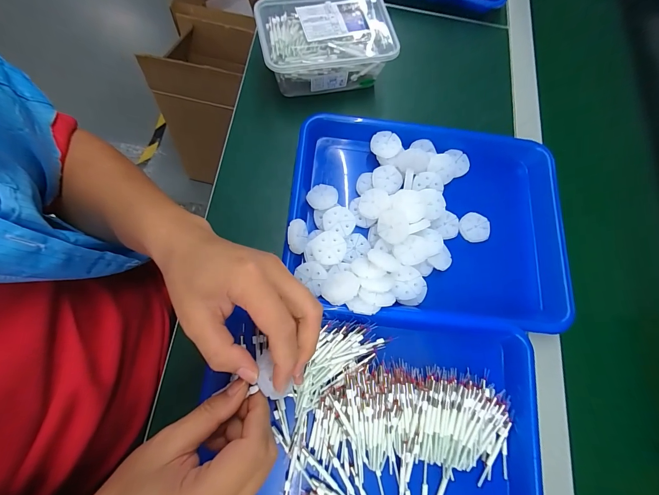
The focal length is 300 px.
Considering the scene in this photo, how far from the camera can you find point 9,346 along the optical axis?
23.9 cm

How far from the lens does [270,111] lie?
0.421 meters

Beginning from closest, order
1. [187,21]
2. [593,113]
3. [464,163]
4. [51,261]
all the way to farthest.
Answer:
[51,261] → [464,163] → [187,21] → [593,113]

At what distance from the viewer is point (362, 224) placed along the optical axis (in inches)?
14.31

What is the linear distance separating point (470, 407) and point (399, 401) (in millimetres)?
71

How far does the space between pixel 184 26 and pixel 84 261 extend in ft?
2.754

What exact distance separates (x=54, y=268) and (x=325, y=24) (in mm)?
401

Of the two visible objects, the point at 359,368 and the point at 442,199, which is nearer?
the point at 359,368

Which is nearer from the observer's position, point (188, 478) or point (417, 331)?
point (188, 478)

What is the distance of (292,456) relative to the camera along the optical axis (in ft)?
0.954

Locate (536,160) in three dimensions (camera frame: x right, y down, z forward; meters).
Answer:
(0.274, -0.114, 0.394)

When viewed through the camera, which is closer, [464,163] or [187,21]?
[464,163]

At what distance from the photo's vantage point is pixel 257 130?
1.348 feet

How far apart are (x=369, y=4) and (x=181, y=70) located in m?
0.545

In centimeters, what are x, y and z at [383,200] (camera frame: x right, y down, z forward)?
(6.3, -5.5, 34.6)

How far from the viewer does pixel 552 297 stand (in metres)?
0.355

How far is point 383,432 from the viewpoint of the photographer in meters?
0.286

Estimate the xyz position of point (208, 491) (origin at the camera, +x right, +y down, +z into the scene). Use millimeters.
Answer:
(-73, 148, 181)

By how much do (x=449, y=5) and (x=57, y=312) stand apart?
65.8 cm

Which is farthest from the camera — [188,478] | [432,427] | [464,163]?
[464,163]

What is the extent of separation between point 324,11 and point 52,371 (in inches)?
19.48

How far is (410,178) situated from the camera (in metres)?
0.363

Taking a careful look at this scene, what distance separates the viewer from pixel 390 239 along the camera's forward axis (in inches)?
13.39
